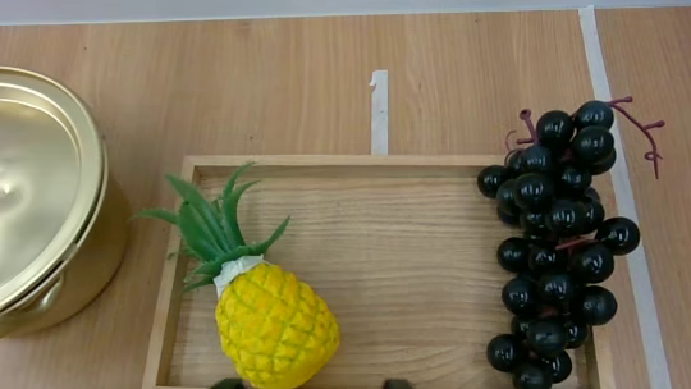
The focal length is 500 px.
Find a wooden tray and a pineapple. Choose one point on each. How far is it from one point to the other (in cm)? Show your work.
Wooden tray: pixel (394, 238), depth: about 32.0 cm
Pineapple: pixel (278, 325), depth: about 24.3 cm
Gap in the image plane: about 7.6 cm
Depth gap = 32.0 - 24.3 = 7.7 cm
Straight-line distance = sqrt(gap in the image plane^2 + depth gap^2) = sqrt(7.6^2 + 7.7^2) = 10.8 cm
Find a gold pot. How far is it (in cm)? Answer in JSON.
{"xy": [41, 206], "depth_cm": 26.8}
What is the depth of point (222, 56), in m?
0.391
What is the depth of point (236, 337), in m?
0.249
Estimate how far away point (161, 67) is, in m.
0.390
